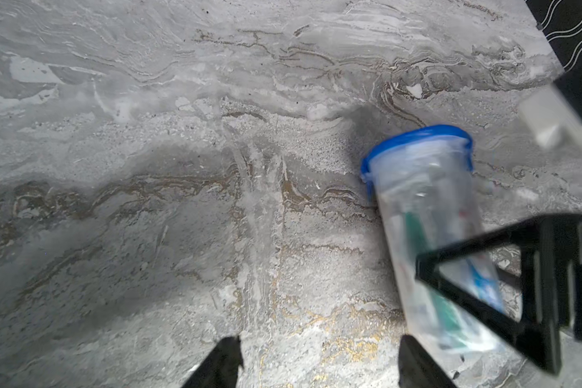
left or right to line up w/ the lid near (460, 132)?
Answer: Right, as far as I can tell.
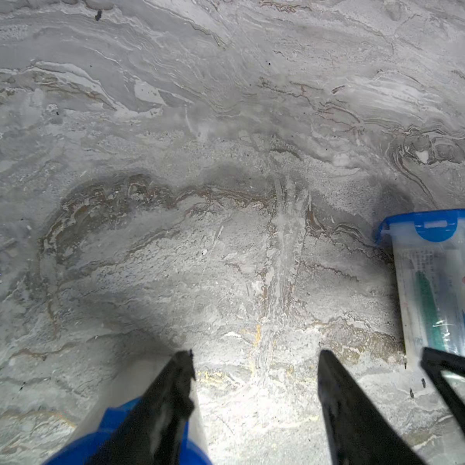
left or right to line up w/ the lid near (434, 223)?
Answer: Right, as far as I can tell.
